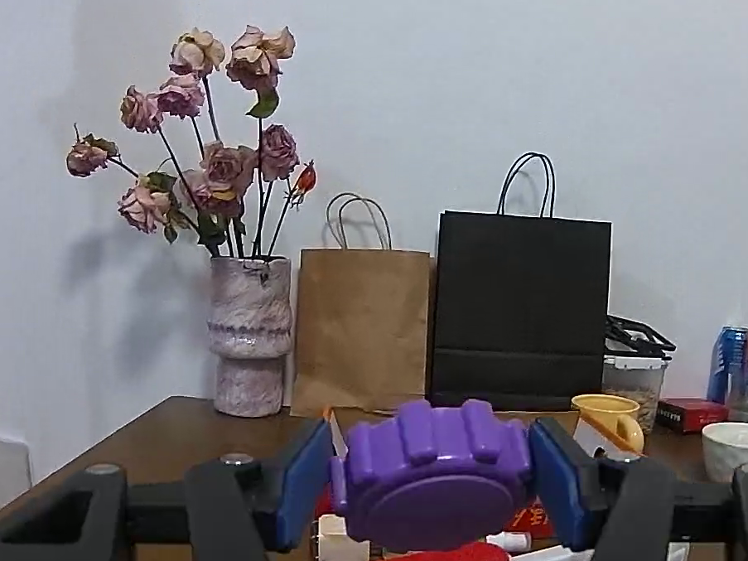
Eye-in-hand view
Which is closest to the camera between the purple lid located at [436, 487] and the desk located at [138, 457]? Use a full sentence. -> Of the purple lid located at [436, 487] and the desk located at [138, 457], nearest the camera position is the purple lid.
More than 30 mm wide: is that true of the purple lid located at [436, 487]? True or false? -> True.
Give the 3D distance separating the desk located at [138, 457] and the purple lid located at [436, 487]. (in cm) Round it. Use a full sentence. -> Measured point to point, the desk located at [138, 457] and the purple lid located at [436, 487] are 67 cm apart.
